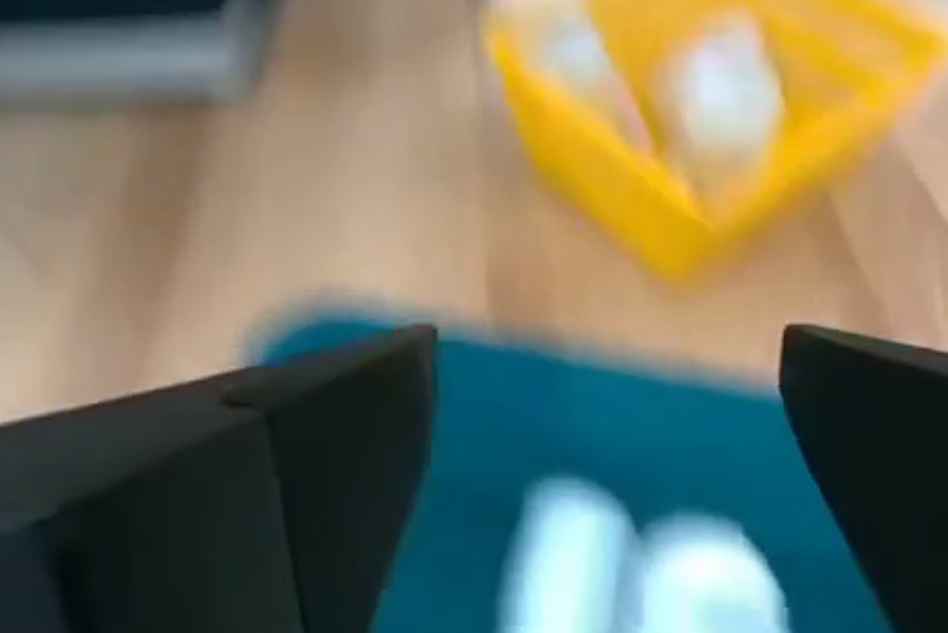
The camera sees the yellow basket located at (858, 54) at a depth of 310 mm.
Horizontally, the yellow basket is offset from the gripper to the right.
